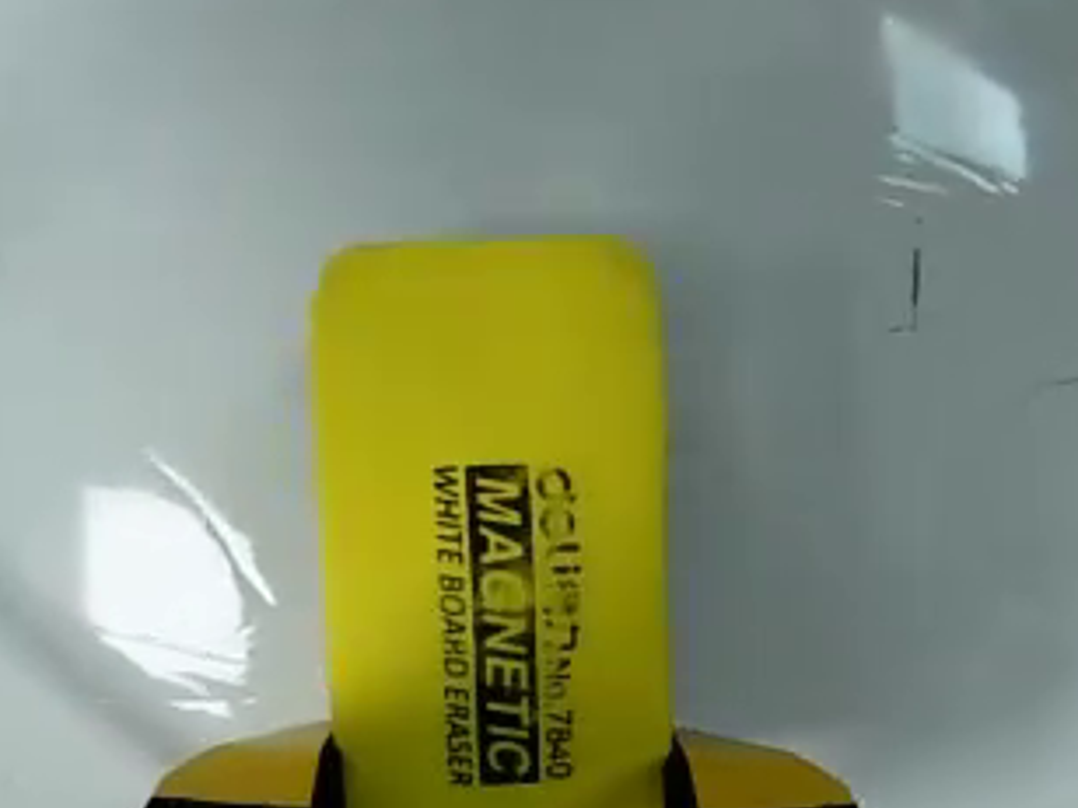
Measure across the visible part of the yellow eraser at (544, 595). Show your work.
Physical size ≈ 4.3 cm
Edge pixels: (326, 602), (662, 592)
Apparent size = √((662 - 326)² + (602 - 592)²) = 336 px
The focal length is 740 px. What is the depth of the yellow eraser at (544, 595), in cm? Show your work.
Distance = focal length · physical size / apparent size = 740 · 4.3 / 336 = 9.5 cm
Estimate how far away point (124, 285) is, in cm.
13.1
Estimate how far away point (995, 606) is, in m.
0.127
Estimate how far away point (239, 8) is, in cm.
13.2
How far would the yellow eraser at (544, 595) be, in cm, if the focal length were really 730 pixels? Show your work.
Distance = focal length · physical size / apparent size = 730 · 4.3 / 336 = 9.3 cm
